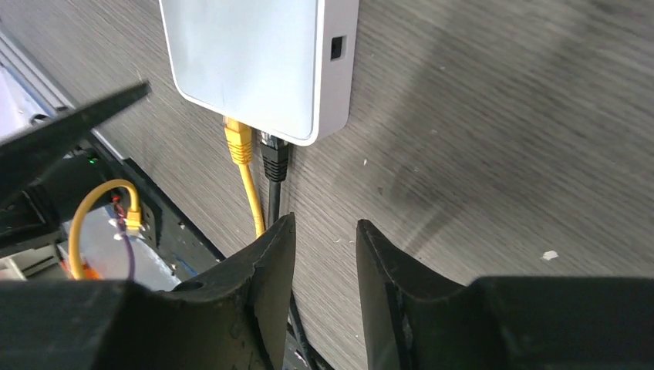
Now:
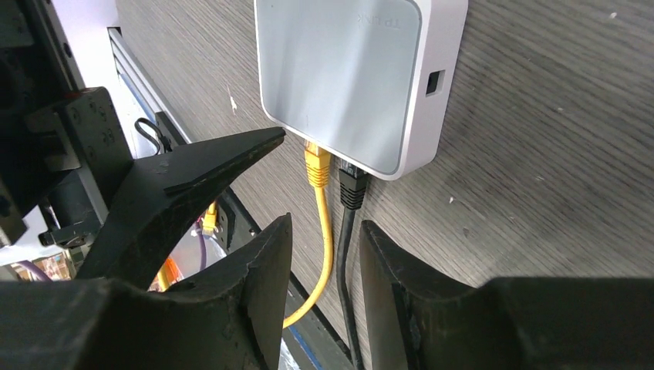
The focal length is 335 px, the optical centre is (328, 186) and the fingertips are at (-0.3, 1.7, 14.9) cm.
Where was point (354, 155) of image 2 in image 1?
[270, 124]
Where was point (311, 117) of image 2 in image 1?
[226, 91]
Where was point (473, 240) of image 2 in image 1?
[386, 196]
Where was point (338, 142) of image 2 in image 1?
[253, 112]
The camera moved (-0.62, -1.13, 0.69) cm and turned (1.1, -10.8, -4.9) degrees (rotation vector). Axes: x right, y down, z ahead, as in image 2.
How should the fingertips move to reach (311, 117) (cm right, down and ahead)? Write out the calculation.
Match in image 1: (226, 91)
Lens distortion: small
Corrected for the turn = (226, 91) rotated by (-1.1, 10.8, 4.9) degrees = (300, 96)
Parallax in y = 96 - 117 = -21 px
Pixels from centre = 96 - 186 = -90 px
Depth = (focal length * move down - pixels from centre * move ahead) / parallax = (335 * (-1.13) - (-90) * 0.69) / (-21) = (-378.55 - (-62.1)) / (-21) = -316.45 / (-21) = 15.1 cm
Right of the camera = (x - centre x) * depth / focal length = (311 - 328) * 15.1 / 335 = -0.8 cm
Down from the camera = (y - centre y) * depth / focal length = (117 - 186) * 15.1 / 335 = -3.1 cm
From the fingertips = (right, down, depth) - fingertips = (-0.8, -3.1, 15.1) - (-0.3, 1.7, 14.9) = (-0.5, -4.8, 0.2) cm
Would the fingertips close on that exact spot? no
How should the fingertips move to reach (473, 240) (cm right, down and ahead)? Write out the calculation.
Match in image 1: (386, 196)
Lens distortion: small
Corrected for the turn = (386, 196) rotated by (-1.1, 10.8, 4.9) degrees = (453, 211)
Parallax in y = 211 - 240 = -29 px
Pixels from centre = 211 - 186 = 25 px
Depth = (focal length * move down - pixels from centre * move ahead) / parallax = (335 * (-1.13) - 25 * 0.69) / (-29) = (-378.55 - 17.25) / (-29) = -395.8 / (-29) = 13.6 cm
Right of the camera = (x - centre x) * depth / focal length = (473 - 328) * 13.6 / 335 = 5.9 cm
Down from the camera = (y - centre y) * depth / focal length = (240 - 186) * 13.6 / 335 = 2.2 cm
From the fingertips = (right, down, depth) - fingertips = (5.9, 2.2, 13.6) - (-0.3, 1.7, 14.9) = (6.2, 0.5, -1.3) cm
Would the fingertips close on that exact spot? no
